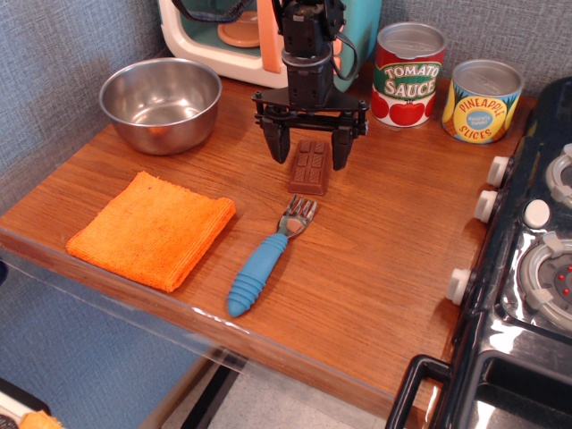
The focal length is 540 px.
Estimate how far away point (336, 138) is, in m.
0.471
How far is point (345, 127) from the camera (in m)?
0.462
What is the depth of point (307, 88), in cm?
44.9
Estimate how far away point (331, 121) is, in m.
0.475
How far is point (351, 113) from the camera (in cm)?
46.9
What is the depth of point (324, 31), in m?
0.421
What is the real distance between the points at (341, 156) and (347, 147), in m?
0.012
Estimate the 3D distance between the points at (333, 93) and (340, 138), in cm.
4.0
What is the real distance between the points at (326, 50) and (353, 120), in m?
0.065
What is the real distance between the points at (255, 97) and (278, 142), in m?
0.046
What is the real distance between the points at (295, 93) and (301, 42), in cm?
4.7
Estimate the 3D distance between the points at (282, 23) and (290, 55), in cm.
2.5
